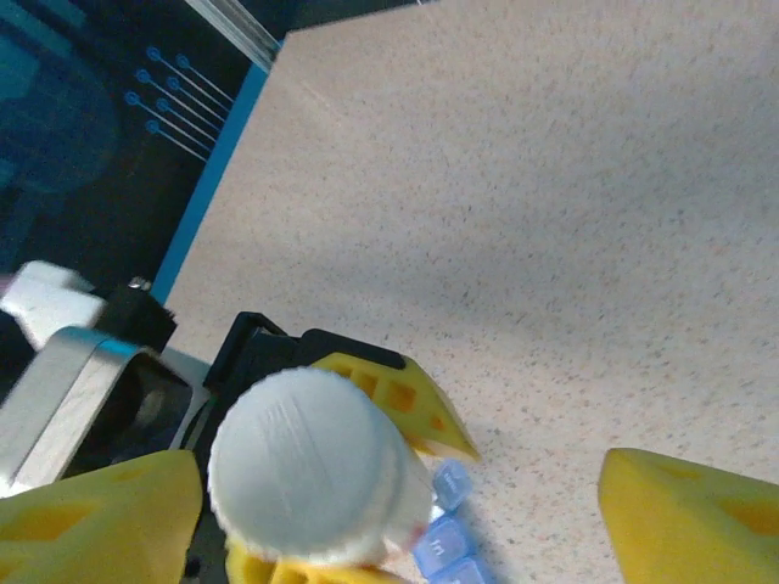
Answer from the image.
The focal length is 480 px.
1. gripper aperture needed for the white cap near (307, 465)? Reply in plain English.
The white cap near (307, 465) is roughly 44 millimetres across.
